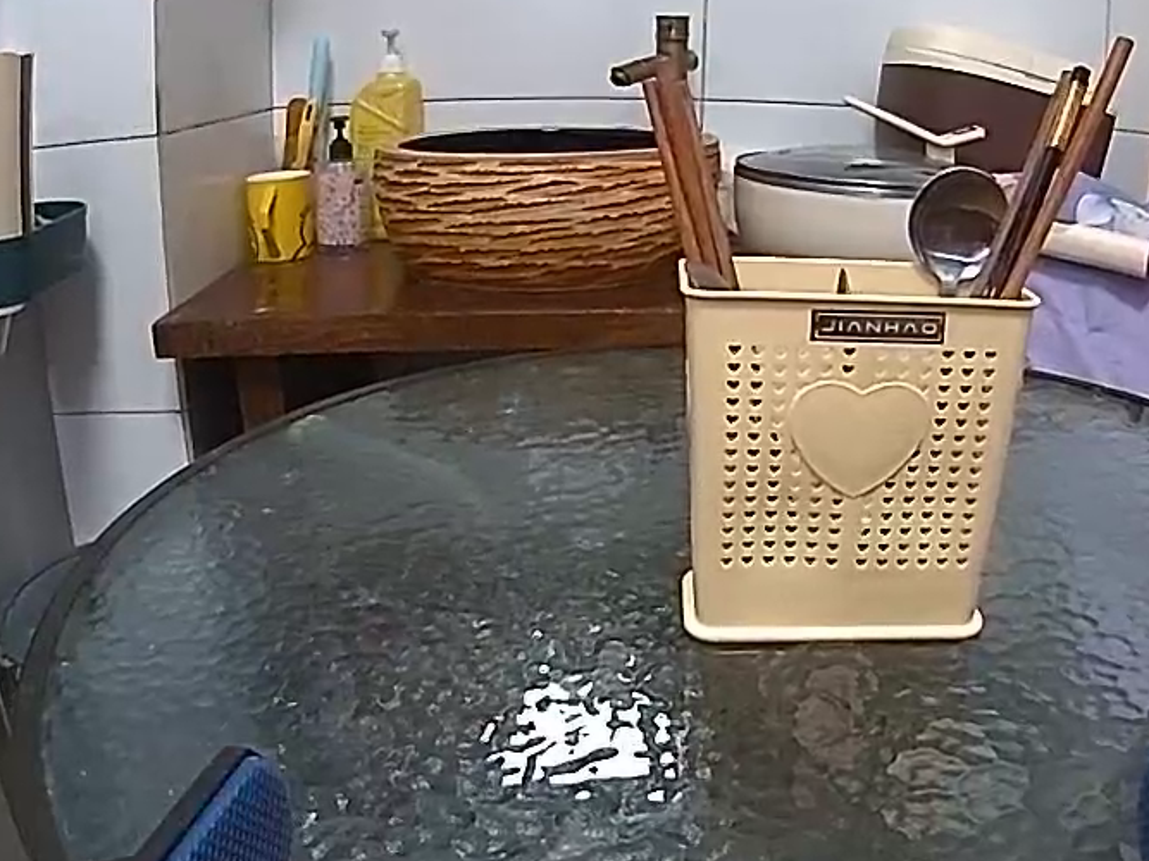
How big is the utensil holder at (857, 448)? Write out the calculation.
Actual size ≈ 16.8 cm
Edges: (856, 640), (858, 261)
Apparent size = √((858 − 856)² + (640 − 261)²) = 379 px
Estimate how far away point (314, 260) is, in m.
1.203
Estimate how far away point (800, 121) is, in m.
1.410
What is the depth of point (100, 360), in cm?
100.8
